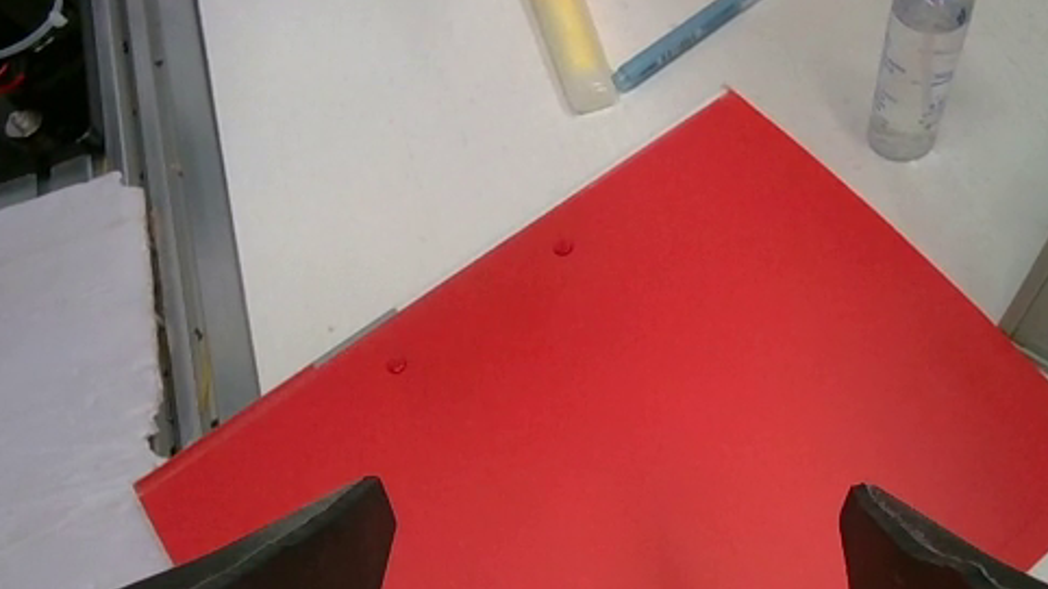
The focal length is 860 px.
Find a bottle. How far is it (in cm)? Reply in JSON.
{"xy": [920, 18], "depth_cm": 32.8}
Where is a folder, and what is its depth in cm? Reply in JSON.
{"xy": [631, 507], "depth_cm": 32.7}
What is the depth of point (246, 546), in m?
0.110
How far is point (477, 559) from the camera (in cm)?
32.2
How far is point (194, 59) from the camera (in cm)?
48.0
